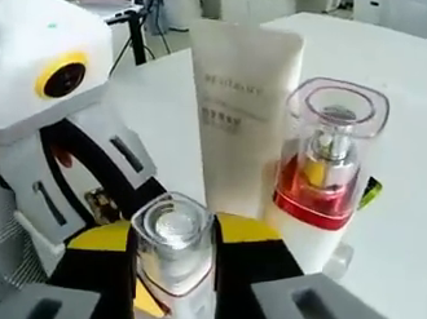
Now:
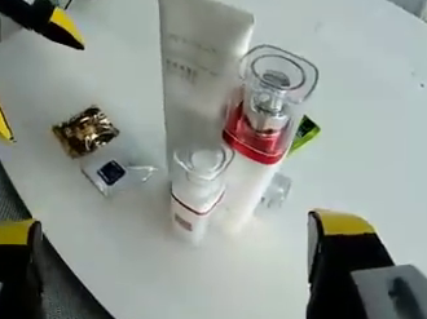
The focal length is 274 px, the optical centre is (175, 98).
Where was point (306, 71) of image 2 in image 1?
[374, 101]
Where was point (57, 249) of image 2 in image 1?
out of view
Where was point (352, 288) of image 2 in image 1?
on the gripper
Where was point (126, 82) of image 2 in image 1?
[168, 148]
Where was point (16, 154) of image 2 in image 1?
hidden
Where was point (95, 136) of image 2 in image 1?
hidden
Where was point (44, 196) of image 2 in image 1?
hidden
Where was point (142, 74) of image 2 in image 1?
[187, 140]
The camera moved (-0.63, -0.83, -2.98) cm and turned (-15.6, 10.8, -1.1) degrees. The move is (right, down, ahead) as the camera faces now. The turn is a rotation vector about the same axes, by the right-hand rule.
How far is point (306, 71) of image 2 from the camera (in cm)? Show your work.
Match in image 1: (374, 101)
Lens distortion: too large to triangulate
Estimated depth ~ 12.2 cm
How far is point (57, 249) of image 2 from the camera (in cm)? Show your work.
Match in image 1: out of view, so can't triangulate
Estimated depth ~ 20.1 cm
